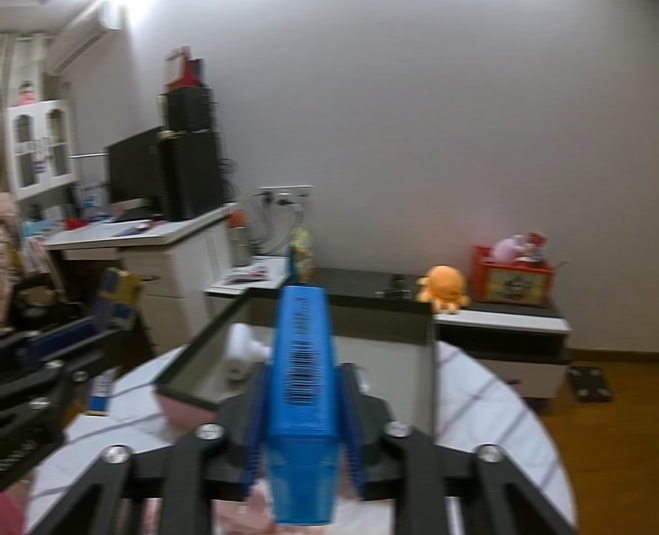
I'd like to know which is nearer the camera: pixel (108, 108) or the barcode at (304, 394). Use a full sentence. Checking pixel (108, 108) against the barcode at (304, 394), the one with less depth is the barcode at (304, 394).
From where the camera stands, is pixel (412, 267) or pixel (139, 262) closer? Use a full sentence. In this photo, of pixel (412, 267) and pixel (139, 262), the one closer to the camera is pixel (139, 262).
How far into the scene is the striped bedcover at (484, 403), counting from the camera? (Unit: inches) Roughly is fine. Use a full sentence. Seen from the camera, the striped bedcover at (484, 403) lies at a depth of 12 inches.
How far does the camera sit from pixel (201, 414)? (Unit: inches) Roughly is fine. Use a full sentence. Measured from the camera, pixel (201, 414) is 10 inches away.
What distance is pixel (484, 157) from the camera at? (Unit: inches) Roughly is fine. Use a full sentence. The range from the camera to pixel (484, 157) is 44 inches.
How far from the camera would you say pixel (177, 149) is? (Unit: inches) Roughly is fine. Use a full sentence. Pixel (177, 149) is at a depth of 43 inches.
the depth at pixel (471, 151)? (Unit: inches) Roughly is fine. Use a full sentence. Measured from the camera, pixel (471, 151) is 45 inches away.
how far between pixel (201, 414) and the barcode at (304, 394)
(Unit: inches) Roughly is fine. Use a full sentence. The estimated distance from the barcode at (304, 394) to pixel (201, 414) is 9 inches.
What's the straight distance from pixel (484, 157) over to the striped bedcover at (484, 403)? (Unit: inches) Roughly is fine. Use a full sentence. The estimated distance from the striped bedcover at (484, 403) to pixel (484, 157) is 44 inches.
